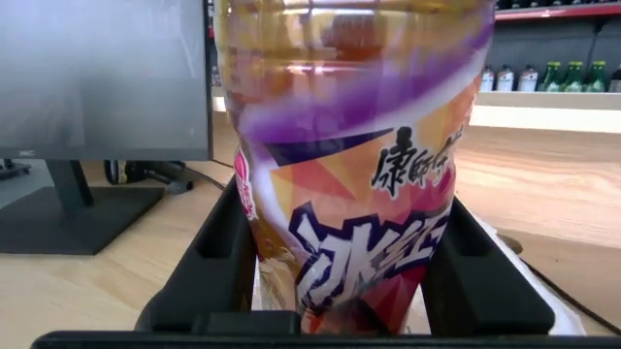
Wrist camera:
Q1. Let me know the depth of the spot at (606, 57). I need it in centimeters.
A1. ~139.4 centimeters

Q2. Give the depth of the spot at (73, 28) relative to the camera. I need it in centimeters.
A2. ~40.2 centimeters

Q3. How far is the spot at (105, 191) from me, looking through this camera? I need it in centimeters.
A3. ~53.9 centimeters

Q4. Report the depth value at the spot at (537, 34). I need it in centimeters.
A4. ~145.9 centimeters

